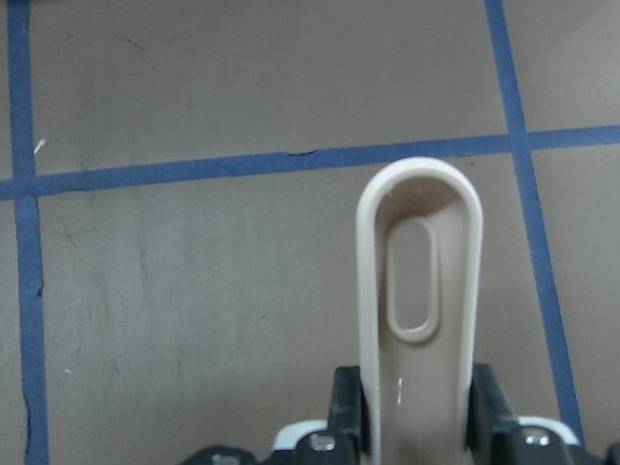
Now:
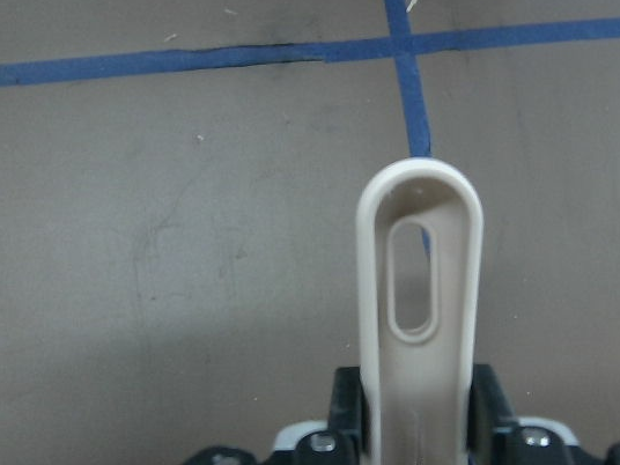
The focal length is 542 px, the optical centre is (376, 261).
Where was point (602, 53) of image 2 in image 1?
[241, 191]
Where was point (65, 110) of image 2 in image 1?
out of view
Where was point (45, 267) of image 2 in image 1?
out of view
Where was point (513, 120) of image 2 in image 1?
[136, 262]
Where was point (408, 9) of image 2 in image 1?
[37, 151]
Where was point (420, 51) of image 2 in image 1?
[44, 192]
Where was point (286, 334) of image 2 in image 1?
out of view
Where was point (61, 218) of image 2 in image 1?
out of view
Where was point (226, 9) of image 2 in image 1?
out of view
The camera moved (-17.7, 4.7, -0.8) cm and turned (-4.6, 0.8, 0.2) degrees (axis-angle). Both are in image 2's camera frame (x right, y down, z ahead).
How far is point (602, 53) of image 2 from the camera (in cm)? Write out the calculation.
Same point in image 1: (241, 191)
Lens distortion: small
Corrected for the turn = (241, 191) rotated by (4.6, -0.8, -0.2) degrees = (231, 146)
Disparity in x = 231 - 602 = -371 px
Pixels from centre = 231 - 376 = -145 px
Depth = (focal length * move right - pixels from centre * move ahead) / disparity = (542 * (-17.7) - (-145) * (-0.8)) / (-371) = (-9593.4 - 116) / (-371) = -9709.4 / (-371) = 26.2 cm
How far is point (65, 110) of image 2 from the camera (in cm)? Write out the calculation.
Same point in image 1: out of view, so can't triangulate
Estimated depth ≈ 23.2 cm
